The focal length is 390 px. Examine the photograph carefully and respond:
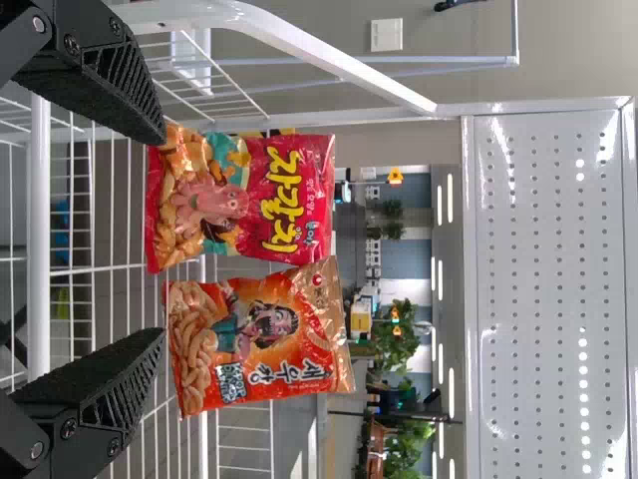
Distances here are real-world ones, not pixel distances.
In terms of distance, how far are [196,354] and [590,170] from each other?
0.502 meters

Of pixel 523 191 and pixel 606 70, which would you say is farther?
pixel 606 70

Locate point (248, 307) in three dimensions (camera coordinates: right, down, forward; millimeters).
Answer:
(-81, 84, 454)

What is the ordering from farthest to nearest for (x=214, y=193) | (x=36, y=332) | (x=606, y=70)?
(x=606, y=70), (x=214, y=193), (x=36, y=332)

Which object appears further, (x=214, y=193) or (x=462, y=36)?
(x=462, y=36)

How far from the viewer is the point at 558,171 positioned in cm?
45.5

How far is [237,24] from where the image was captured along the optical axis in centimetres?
27.6

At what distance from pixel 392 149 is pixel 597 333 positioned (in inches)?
55.72

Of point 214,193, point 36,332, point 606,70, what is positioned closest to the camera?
point 36,332

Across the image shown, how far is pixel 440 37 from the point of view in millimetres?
1429

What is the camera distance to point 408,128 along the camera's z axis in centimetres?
149.4

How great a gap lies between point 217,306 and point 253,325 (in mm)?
54

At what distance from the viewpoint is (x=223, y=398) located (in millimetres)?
463

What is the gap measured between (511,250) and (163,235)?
15.63 inches

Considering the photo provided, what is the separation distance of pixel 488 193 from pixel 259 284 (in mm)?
295

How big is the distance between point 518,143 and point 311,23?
1316mm

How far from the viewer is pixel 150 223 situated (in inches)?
16.39

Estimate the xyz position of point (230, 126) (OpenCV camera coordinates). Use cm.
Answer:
(-11.1, -13.8, 49.5)

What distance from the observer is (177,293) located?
464 millimetres

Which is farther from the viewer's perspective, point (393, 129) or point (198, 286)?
point (393, 129)

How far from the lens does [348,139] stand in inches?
64.43

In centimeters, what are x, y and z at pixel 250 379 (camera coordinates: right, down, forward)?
(-8.0, 17.2, 46.5)

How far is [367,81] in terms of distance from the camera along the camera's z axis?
37.4cm
